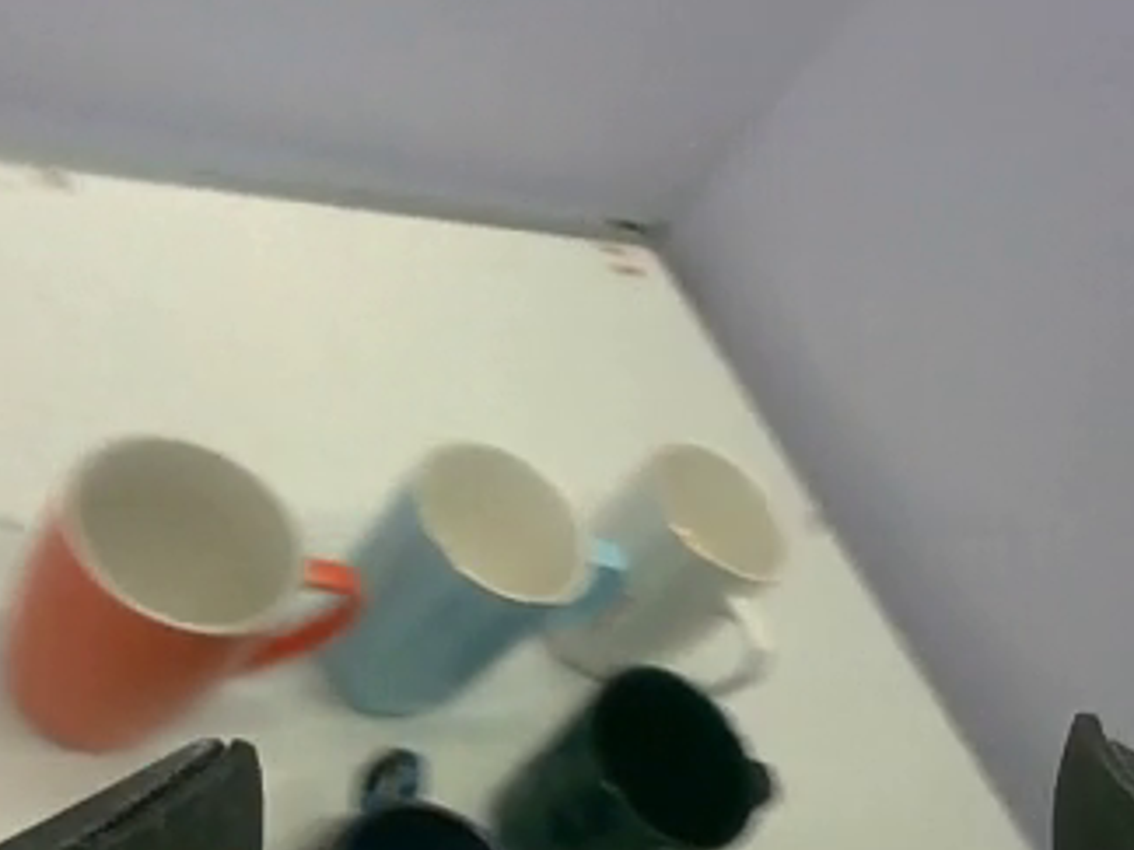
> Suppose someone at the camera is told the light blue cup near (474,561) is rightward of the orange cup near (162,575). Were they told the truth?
yes
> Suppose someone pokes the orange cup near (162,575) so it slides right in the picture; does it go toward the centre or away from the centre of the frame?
toward the centre
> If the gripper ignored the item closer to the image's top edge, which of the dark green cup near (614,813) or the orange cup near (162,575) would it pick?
the dark green cup
